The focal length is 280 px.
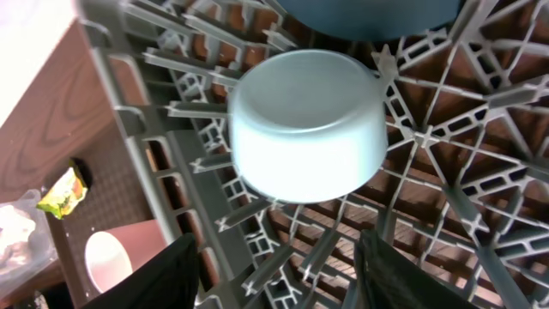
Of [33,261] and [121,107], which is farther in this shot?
[33,261]

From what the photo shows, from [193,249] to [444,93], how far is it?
0.220m

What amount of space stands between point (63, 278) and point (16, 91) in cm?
35.3

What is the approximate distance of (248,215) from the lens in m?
0.250

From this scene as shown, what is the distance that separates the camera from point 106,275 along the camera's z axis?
32.3 cm

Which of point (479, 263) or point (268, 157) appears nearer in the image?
point (268, 157)

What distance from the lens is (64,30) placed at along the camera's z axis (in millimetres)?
439

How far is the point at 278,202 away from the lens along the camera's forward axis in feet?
0.940

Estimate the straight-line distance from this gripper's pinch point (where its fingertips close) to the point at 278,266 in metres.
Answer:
0.173

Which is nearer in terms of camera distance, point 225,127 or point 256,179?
point 256,179

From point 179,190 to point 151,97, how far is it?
0.335 feet

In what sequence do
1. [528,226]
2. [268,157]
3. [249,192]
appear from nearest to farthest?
[268,157]
[528,226]
[249,192]

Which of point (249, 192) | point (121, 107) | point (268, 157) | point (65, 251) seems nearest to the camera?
point (268, 157)

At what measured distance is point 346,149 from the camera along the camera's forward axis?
0.158 metres

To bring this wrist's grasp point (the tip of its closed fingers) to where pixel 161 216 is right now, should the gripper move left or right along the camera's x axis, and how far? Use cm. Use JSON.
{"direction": "left", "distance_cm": 9.6}

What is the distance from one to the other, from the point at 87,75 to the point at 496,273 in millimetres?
537

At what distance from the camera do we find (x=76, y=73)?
43.8 cm

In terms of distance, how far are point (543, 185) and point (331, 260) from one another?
0.177 meters

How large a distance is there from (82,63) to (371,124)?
0.459m

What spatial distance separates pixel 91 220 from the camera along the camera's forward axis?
0.451 meters

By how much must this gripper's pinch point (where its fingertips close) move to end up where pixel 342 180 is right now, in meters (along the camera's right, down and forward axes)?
(0.042, -0.018, 0.071)

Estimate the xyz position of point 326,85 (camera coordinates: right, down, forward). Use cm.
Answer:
(3.3, -4.1, 17.0)

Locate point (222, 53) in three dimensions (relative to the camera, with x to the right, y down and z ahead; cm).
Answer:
(-5.5, -11.1, 31.1)

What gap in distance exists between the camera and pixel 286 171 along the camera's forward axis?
165 mm

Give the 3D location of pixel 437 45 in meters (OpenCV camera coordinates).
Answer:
(0.128, -0.084, 0.213)

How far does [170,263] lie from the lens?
7.5 centimetres

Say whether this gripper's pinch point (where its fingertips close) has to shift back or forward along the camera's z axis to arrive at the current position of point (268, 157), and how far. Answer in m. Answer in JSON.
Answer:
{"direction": "forward", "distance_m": 0.071}
